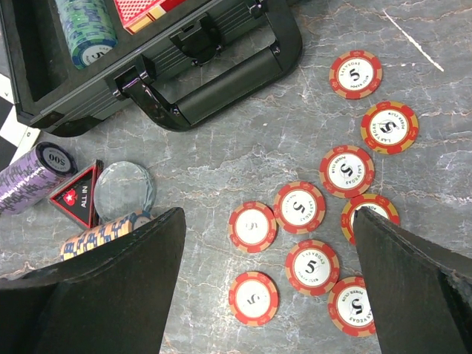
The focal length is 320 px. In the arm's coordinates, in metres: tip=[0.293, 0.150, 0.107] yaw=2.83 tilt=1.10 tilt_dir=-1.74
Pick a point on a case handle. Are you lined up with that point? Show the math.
Case handle: at (270, 64)
Going straight down, the gripper lands at: (305, 223)
Error right in the picture ≈ -0.021 m
Error up in the picture ≈ 0.120 m
Picture right, in the arm's axes = (cos(yaw), sin(yaw)) = (cos(2.83), sin(2.83)) = (-0.952, 0.307)
Picture up, in the arm's axes = (-sin(yaw), cos(yaw)) = (-0.307, -0.952)
Move = error right × picture right + error up × picture up = -0.021 × (-0.952, 0.307) + 0.120 × (-0.307, -0.952) = (-0.017, -0.121) m
Target = tip + move = (0.293, 0.150) + (-0.017, -0.121) = (0.276, 0.029) m
Length of the move = √((-0.017)² + (-0.121)²) = 0.122 m
Lined up (within 0.02 m)? 0.122 ≥ 0.02, so no
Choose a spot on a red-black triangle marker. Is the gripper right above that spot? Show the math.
Red-black triangle marker: at (71, 198)
Going straight down, the gripper lands at: (305, 223)
Error right in the picture ≈ -0.221 m
Error up in the picture ≈ 0.025 m
Picture right, in the arm's axes = (cos(yaw), sin(yaw)) = (cos(2.83), sin(2.83)) = (-0.952, 0.307)
Picture up, in the arm's axes = (-sin(yaw), cos(yaw)) = (-0.307, -0.952)
Move = error right × picture right + error up × picture up = -0.221 × (-0.952, 0.307) + 0.025 × (-0.307, -0.952) = (0.203, -0.092) m
Target = tip + move = (0.293, 0.150) + (0.203, -0.092) = (0.496, 0.058) m
Length of the move = √(0.203² + (-0.092)²) = 0.223 m
Lined up (within 0.02 m)? 0.223 ≥ 0.02, so no
